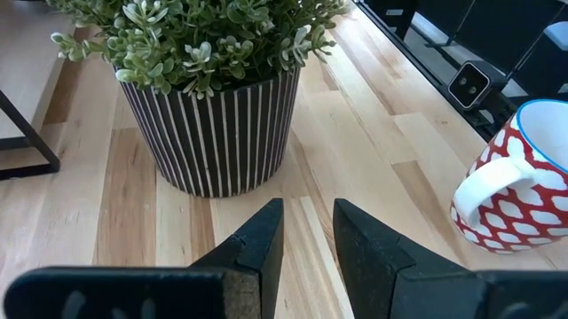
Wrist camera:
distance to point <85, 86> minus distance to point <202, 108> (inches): 6
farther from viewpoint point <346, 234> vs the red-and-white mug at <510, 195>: red-and-white mug at <510, 195>
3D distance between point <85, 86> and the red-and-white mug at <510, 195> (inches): 17
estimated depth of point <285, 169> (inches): 11
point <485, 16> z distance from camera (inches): 82
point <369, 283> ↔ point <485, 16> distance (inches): 107
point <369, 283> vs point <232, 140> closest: point <369, 283>
